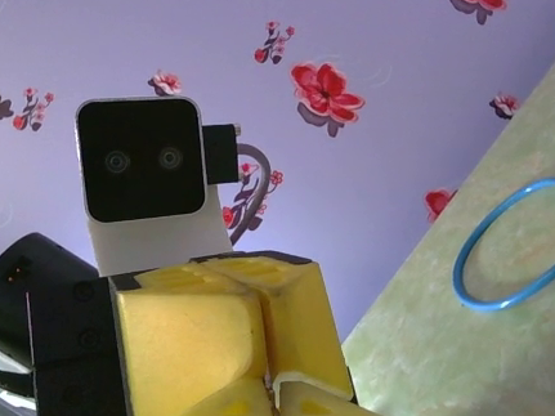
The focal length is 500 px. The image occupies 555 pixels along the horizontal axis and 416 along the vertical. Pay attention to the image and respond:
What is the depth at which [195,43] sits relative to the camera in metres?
0.718

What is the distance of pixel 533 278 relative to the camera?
0.445 m

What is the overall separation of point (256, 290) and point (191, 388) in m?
0.024

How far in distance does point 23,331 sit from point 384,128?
0.623 meters

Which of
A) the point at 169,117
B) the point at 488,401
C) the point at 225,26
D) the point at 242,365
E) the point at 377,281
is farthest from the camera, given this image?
the point at 377,281

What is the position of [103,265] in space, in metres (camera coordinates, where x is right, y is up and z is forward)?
(-0.062, -0.021, 0.178)

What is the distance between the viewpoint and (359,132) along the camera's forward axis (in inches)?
29.47

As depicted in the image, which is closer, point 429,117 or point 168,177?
point 168,177

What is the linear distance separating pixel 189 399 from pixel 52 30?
28.64 inches

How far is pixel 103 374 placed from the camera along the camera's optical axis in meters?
0.155

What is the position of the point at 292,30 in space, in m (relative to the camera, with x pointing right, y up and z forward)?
(0.022, 0.257, 0.727)

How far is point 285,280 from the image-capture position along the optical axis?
4.22 inches

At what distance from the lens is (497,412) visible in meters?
0.384

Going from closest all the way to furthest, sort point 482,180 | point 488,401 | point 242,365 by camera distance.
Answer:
point 242,365
point 488,401
point 482,180

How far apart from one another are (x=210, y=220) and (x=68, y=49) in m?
0.623

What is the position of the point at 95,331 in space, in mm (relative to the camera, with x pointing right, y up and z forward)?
(-58, -39, 157)

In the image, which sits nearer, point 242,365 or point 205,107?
point 242,365

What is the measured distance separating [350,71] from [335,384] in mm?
679

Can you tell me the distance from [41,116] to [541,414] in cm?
68.6

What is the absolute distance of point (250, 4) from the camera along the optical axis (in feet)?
2.360

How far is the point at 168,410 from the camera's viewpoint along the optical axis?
0.102m

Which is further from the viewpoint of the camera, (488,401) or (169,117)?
(488,401)

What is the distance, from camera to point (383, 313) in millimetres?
655
